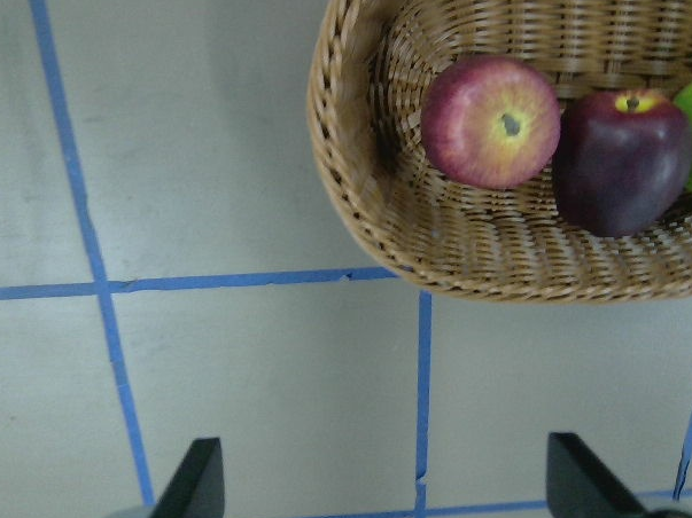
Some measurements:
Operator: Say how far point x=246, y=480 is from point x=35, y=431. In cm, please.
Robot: 17 centimetres
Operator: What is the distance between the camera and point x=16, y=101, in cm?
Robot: 33 centimetres
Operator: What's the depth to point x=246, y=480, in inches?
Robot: 18 inches
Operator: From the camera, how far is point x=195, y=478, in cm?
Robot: 12 centimetres
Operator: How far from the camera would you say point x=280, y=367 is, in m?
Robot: 0.42 metres
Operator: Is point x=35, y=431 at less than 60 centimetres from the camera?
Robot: yep
